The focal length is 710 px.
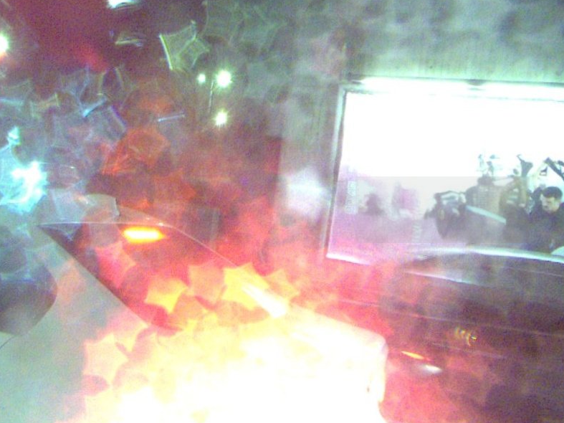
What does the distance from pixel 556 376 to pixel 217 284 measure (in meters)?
2.31

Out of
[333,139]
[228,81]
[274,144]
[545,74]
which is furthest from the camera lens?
[228,81]

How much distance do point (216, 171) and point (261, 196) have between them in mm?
1964

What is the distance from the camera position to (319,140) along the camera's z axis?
37.6ft

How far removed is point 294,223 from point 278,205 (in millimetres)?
377

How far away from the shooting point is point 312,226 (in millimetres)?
11469

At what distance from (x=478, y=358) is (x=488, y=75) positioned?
7.04 meters

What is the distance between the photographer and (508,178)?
10.6m

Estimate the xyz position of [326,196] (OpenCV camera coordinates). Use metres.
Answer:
(0.63, -0.22, 11.38)

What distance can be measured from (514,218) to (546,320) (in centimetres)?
619

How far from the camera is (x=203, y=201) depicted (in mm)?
14732

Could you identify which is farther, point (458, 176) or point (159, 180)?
point (159, 180)

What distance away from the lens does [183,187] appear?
52.4 ft

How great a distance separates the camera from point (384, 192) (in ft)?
36.2

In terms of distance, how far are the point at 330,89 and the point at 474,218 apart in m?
2.79

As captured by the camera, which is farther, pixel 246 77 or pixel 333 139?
pixel 246 77

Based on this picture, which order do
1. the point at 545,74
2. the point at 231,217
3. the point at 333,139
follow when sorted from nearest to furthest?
the point at 545,74, the point at 333,139, the point at 231,217

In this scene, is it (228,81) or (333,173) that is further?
(228,81)

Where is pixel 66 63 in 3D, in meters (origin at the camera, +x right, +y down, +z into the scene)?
(-8.70, -5.81, 27.57)

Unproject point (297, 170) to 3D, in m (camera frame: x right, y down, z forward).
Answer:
(0.19, -0.64, 11.55)

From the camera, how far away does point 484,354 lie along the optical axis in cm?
454

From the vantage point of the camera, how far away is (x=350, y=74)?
37.0 ft

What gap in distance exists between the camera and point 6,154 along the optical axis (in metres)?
65.7
